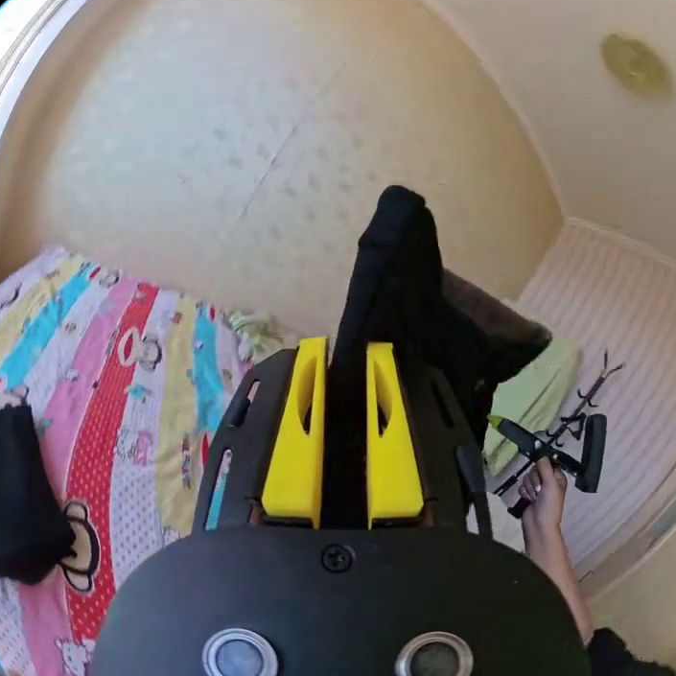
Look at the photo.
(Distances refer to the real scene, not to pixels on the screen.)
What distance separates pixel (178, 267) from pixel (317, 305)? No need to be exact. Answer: 0.9 meters
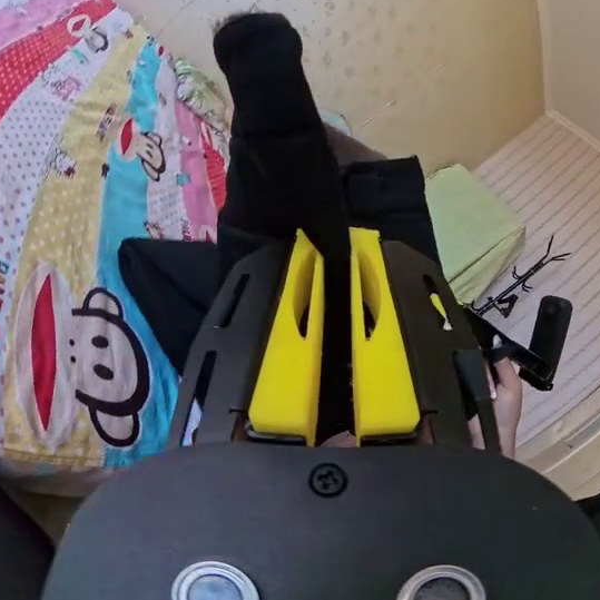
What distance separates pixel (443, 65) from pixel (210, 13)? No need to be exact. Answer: 1.6 meters
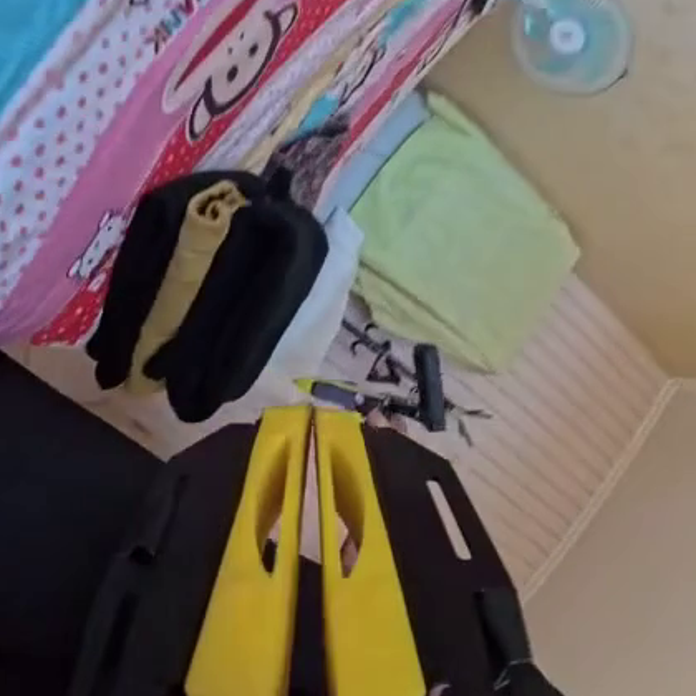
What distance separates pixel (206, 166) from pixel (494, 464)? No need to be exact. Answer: 2.7 meters
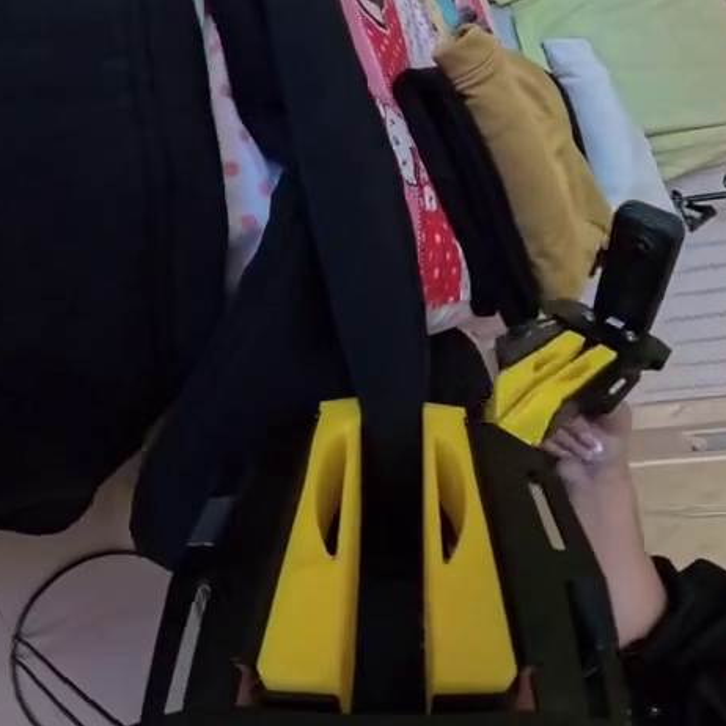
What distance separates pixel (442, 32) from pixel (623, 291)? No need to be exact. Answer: 0.7 meters
